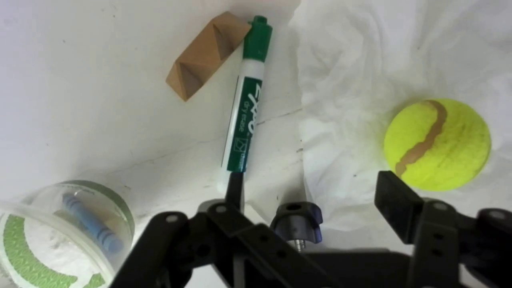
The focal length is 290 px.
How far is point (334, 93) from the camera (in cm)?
20.9
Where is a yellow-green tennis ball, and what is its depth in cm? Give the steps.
Pixel: (438, 136)
Edges: (437, 99), (437, 191)
Size in pixels = 191 - 99 = 92 px
Physical size ≈ 5.9 cm
Depth = focal length × physical size / size in pixels = 290 × 5.9 / 92 = 18.6 cm
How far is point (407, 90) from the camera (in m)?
0.213
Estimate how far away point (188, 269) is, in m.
0.114
